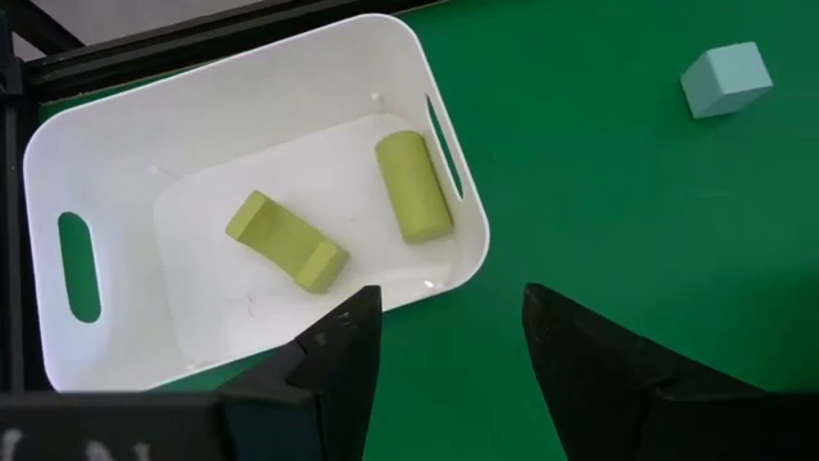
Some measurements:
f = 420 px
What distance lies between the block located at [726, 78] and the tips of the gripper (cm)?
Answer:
23.8 cm
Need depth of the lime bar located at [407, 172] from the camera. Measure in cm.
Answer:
23.8 cm
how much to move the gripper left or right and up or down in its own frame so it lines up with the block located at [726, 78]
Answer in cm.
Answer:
17.0 cm right / 5.9 cm up
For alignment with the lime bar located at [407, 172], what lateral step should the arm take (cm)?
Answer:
1.4 cm left
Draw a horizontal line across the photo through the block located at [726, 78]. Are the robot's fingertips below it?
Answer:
yes
